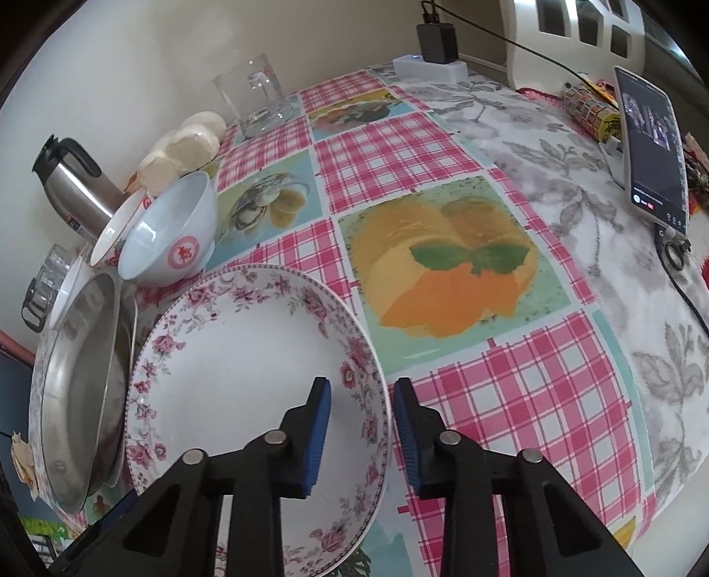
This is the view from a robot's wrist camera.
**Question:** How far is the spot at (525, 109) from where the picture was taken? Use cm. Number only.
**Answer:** 22.9

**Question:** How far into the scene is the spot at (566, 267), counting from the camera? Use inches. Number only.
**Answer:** 5.1

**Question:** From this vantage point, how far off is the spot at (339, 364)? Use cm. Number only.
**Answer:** 12.9

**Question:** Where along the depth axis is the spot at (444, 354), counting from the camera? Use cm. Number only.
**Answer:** 12.7

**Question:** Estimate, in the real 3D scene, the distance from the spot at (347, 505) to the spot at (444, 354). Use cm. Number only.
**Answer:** 8.4

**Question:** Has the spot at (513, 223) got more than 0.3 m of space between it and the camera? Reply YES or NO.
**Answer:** NO

